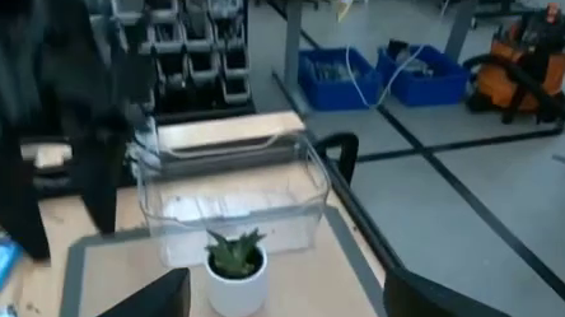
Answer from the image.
**Do you know how far the fingertips are from the plant pot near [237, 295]? Tell me briefly.**
Close to 15.2 inches.

